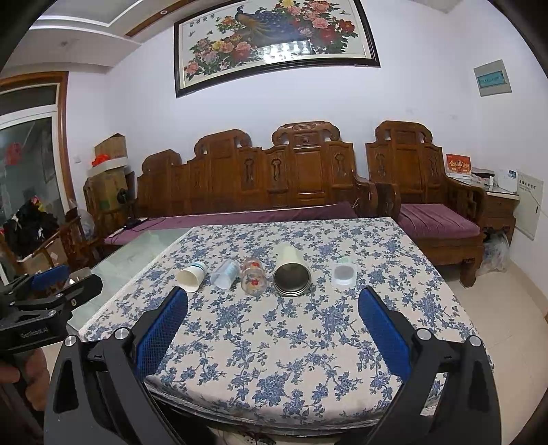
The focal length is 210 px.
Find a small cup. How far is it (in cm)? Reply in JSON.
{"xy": [343, 274], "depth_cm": 49.0}
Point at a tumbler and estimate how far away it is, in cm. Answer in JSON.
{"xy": [292, 276], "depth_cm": 50.5}
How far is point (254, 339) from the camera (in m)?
0.376
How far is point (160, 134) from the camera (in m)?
1.734
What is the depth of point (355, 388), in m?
0.244
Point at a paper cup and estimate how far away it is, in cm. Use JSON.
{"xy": [190, 276], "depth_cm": 53.5}
